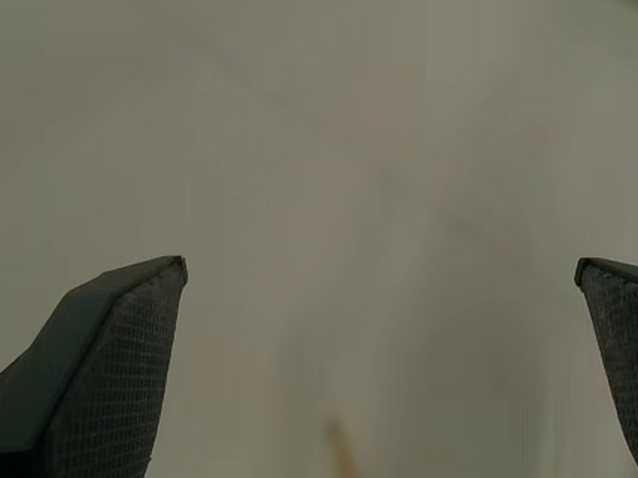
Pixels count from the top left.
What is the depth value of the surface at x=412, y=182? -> 27.4 cm.
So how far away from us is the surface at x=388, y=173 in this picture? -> 27.3 cm.
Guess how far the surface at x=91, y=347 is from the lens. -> 6.8 cm.
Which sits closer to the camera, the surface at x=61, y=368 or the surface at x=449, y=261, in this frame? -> The surface at x=61, y=368.
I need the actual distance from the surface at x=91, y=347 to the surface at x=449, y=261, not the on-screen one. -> 20.7 cm.
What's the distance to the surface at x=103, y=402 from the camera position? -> 6.9 cm.
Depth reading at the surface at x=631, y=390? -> 8.5 cm.
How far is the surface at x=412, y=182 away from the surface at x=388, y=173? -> 1.2 cm.
